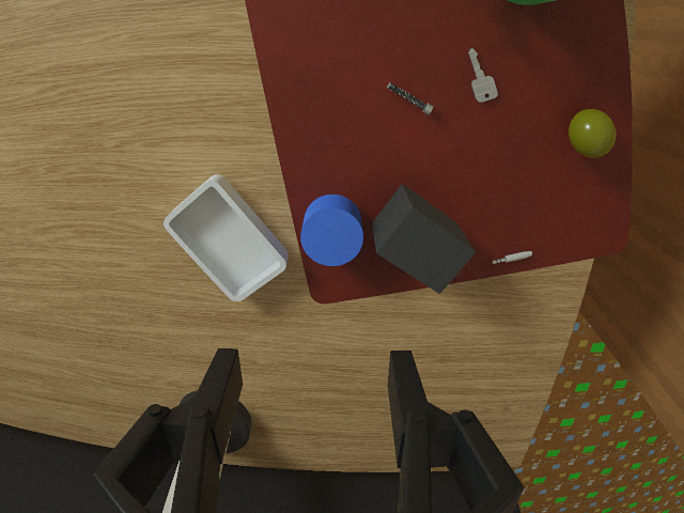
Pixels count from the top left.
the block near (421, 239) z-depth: 346 millimetres
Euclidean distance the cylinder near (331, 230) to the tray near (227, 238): 105 millimetres
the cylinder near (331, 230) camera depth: 371 millimetres
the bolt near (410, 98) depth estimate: 356 millimetres
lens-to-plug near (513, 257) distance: 416 millimetres
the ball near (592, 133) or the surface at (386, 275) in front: the ball near (592, 133)
